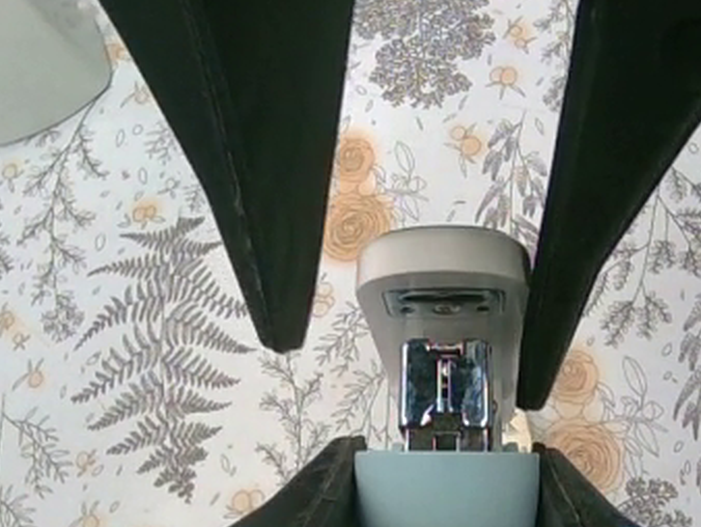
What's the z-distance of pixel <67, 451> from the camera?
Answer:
Estimated at 17.0 inches.
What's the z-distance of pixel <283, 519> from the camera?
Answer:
Estimated at 4.0 inches.
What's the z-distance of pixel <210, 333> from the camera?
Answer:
Estimated at 17.3 inches.
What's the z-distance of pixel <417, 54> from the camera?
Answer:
Estimated at 18.9 inches.
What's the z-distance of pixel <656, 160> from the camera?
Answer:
Estimated at 4.1 inches.
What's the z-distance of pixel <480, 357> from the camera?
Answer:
Estimated at 5.1 inches.
